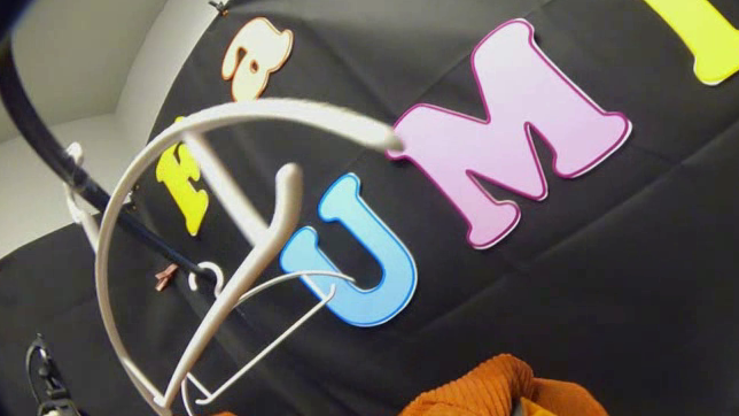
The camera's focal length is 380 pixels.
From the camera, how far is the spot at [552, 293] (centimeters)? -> 52.7
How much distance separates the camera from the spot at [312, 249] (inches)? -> 31.3
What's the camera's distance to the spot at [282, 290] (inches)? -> 35.3
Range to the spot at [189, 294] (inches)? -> 40.6
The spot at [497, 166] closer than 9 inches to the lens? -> Nope
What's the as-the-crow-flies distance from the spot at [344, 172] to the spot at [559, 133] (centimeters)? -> 40.3
